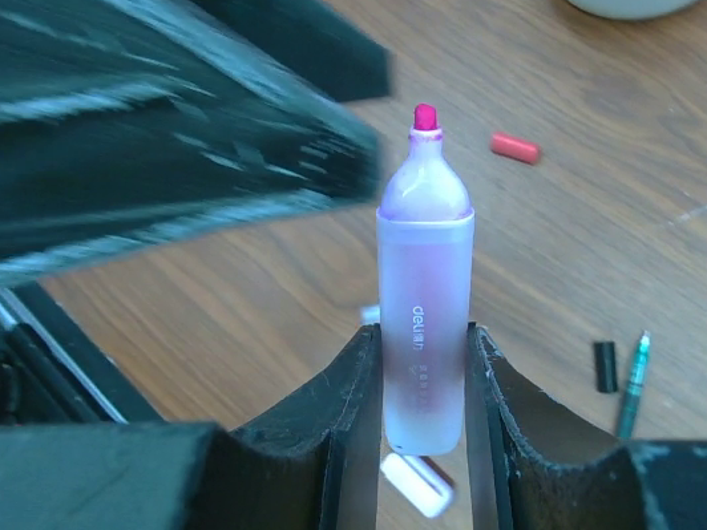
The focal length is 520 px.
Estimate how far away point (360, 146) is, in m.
0.088
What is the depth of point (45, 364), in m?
0.404
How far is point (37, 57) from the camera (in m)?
0.075
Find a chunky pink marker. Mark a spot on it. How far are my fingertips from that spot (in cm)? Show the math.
Where the fingertips would meet: at (424, 338), depth ≈ 14.9 cm
Chunky pink marker: at (425, 214), depth ≈ 11.9 cm
Forward = object depth − fingertip depth = 11.9 − 14.9 = -3.0 cm
Right of the fingertips ≈ 0.1 cm
Down from the fingertips ≈ -3.2 cm
Distance = √(forward² + right² + down²) = √((-3.0)² + 0.1² + (-3.2)²) = 4.4 cm
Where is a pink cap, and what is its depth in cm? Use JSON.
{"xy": [425, 113], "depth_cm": 11.5}
